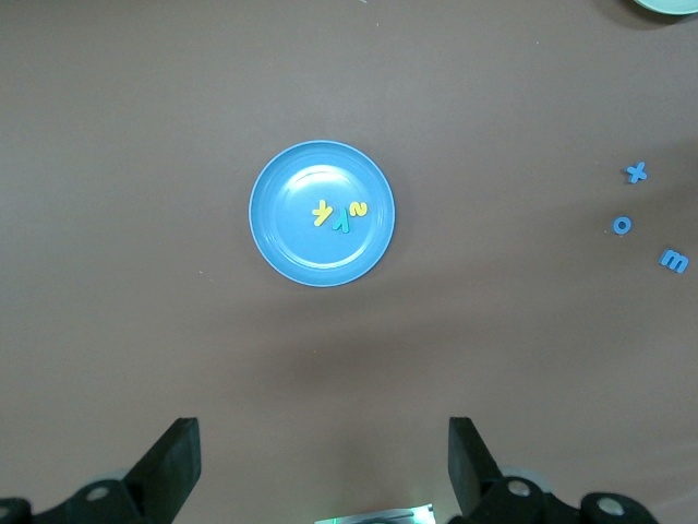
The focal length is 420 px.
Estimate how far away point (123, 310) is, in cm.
62.1
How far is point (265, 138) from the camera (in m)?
0.579
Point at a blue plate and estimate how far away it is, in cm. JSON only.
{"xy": [321, 201], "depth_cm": 58.8}
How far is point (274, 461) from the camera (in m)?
0.667
